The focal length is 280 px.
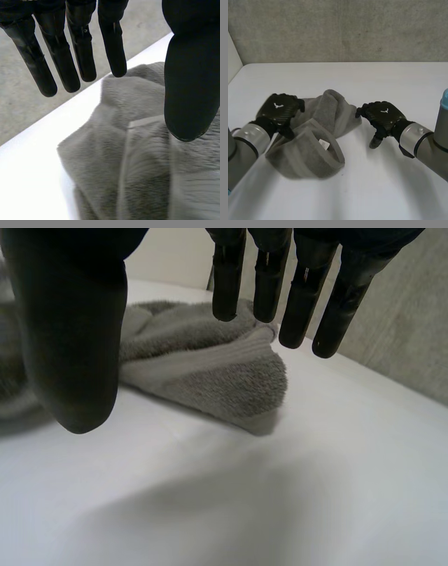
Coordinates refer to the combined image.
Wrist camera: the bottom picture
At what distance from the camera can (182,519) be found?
179 mm

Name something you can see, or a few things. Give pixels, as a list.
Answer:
- towel (210,375)

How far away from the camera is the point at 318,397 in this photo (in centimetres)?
36.9

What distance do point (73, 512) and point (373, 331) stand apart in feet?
2.080

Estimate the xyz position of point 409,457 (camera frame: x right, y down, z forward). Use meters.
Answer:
(0.205, 0.068, 0.299)

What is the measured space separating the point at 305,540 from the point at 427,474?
0.580 ft

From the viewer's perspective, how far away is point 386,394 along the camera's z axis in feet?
1.553

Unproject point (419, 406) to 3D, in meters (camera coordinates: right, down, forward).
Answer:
(0.340, 0.020, 0.468)

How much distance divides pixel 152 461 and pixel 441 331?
0.577 m

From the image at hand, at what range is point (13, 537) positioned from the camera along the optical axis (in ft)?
0.478

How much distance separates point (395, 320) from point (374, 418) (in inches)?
12.36

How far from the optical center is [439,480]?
27.4 centimetres

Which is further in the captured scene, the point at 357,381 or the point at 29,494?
the point at 357,381

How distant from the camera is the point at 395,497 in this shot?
0.240 metres

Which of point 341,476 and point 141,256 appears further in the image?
point 141,256

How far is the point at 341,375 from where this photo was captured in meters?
0.494

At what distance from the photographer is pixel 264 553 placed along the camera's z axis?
0.568 feet

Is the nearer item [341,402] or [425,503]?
[425,503]
